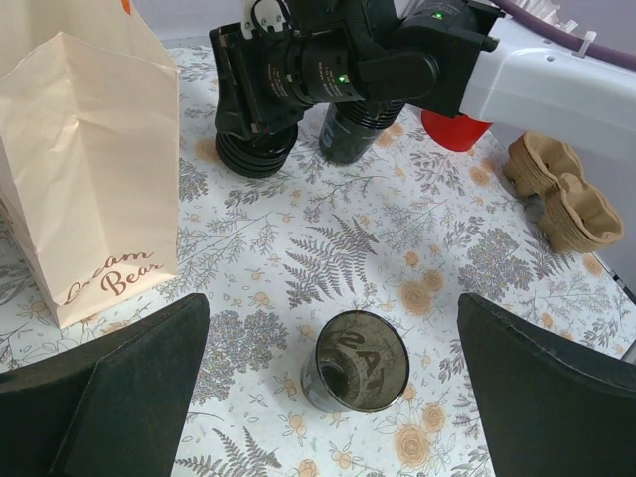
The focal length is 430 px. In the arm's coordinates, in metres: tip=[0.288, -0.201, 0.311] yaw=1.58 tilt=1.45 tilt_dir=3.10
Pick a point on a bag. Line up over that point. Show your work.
Bag: pixel (48, 75)
Spot straight below the gripper: (217, 429)
Error right in the picture ≈ -0.134 m
Error up in the picture ≈ 0.116 m
Picture right, in the arm's axes = (cos(yaw), sin(yaw)) = (cos(1.58), sin(1.58)) = (-0.009, 1.000)
Picture up, in the arm's axes = (-sin(yaw), cos(yaw)) = (-1.000, -0.009)
Move = error right * picture right + error up * picture up = -0.134 * (-0.009, 1.000) + 0.116 * (-1.000, -0.009) = (-0.115, -0.135) m
New position = tip + move = (0.288, -0.201) + (-0.115, -0.135) = (0.173, -0.336) m
Distance to move = sqrt((-0.115)^2 + (-0.135)^2) = 0.177 m
Lined up before moving (within 0.02 m)? 0.177 >= 0.02, so no
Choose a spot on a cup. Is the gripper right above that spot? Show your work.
Cup: pixel (355, 370)
Spot straight below the gripper: (217, 429)
Error right in the picture ≈ 0.132 m
Error up in the picture ≈ 0.064 m
Picture right, in the arm's axes = (cos(yaw), sin(yaw)) = (cos(1.58), sin(1.58)) = (-0.009, 1.000)
Picture up, in the arm's axes = (-sin(yaw), cos(yaw)) = (-1.000, -0.009)
Move = error right * picture right + error up * picture up = 0.132 * (-0.009, 1.000) + 0.064 * (-1.000, -0.009) = (-0.065, 0.131) m
New position = tip + move = (0.288, -0.201) + (-0.065, 0.131) = (0.223, -0.070) m
Distance to move = sqrt((-0.065)^2 + 0.131^2) = 0.146 m
Lined up (within 0.02 m)? 0.146 >= 0.02, so no
